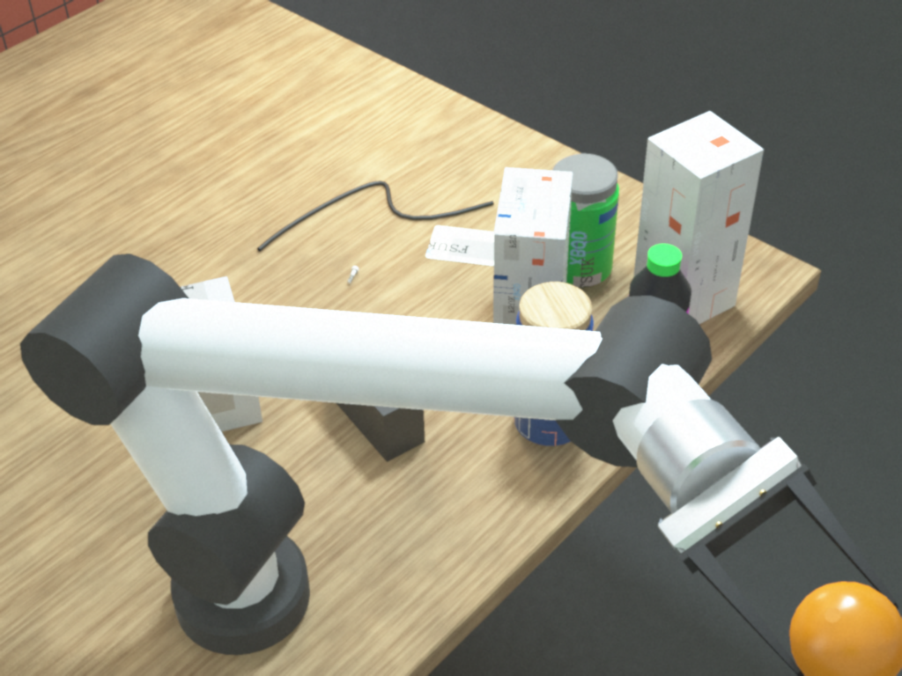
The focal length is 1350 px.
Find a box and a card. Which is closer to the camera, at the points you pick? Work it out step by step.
Box: at (529, 236), depth: about 121.3 cm
Card: at (462, 246), depth: about 144.3 cm
Compare the depths: 121.3 < 144.3
Closer: box
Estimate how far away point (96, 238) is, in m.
1.46
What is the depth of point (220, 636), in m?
1.07
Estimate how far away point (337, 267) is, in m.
1.42
